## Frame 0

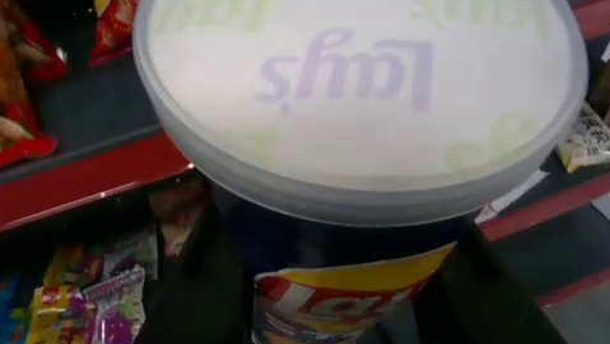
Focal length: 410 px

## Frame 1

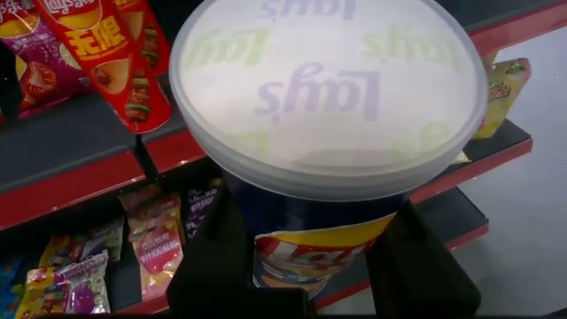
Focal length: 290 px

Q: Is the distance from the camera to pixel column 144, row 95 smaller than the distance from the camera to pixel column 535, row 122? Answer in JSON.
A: {"estimate": true}
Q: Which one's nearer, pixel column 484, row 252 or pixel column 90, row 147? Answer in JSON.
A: {"estimate": "pixel column 90, row 147"}
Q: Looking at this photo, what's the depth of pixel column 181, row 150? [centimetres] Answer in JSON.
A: {"estimate_cm": 36.6}
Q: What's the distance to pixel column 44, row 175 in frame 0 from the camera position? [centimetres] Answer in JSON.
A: {"estimate_cm": 36.6}
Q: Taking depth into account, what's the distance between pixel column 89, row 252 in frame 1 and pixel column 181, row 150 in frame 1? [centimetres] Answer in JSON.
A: {"estimate_cm": 57.5}
